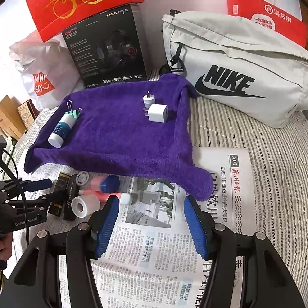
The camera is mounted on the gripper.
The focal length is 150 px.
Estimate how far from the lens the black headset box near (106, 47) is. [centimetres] 30 centimetres
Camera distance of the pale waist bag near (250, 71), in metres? 0.18 metres
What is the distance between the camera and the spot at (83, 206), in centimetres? 16 centimetres
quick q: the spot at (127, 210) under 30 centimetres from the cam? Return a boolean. true
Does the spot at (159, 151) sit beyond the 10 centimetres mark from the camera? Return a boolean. true
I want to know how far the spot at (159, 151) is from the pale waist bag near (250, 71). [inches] 8 inches
